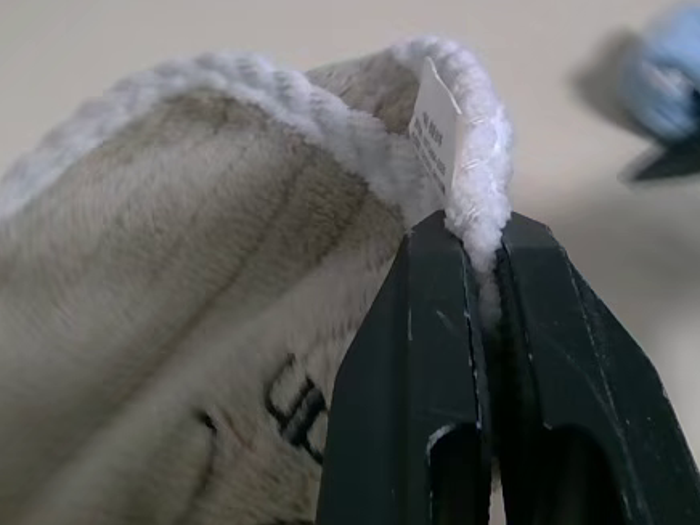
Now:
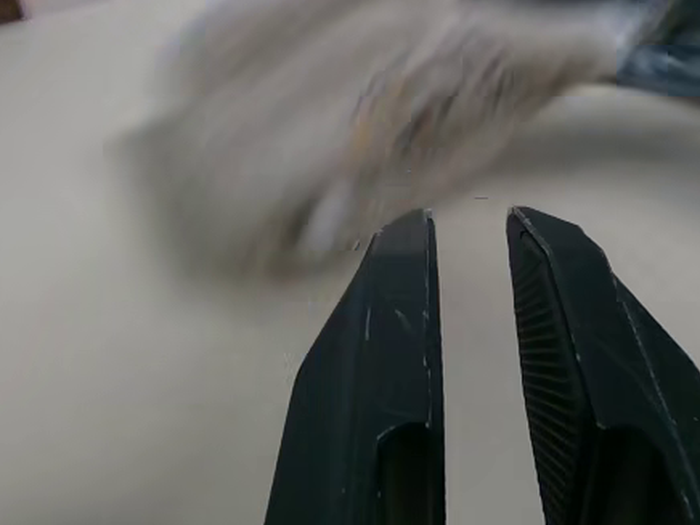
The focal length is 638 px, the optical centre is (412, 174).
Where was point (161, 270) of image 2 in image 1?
hidden
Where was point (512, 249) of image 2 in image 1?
on the gripper
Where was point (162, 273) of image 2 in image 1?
hidden
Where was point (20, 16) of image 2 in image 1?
out of view
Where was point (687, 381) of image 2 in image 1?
on the gripper
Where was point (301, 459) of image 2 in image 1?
on the gripper
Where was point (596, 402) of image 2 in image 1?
on the gripper
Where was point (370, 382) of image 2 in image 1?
on the gripper
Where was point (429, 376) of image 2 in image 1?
on the gripper
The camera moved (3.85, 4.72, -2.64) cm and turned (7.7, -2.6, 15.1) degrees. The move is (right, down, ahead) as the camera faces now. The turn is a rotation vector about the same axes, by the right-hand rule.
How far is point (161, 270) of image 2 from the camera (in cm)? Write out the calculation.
In image 1: hidden, so can't triangulate
Depth ≈ 22.1 cm
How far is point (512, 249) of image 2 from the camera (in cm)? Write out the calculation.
In image 1: it moves with the camera, so can't triangulate
Depth ≈ 9.2 cm
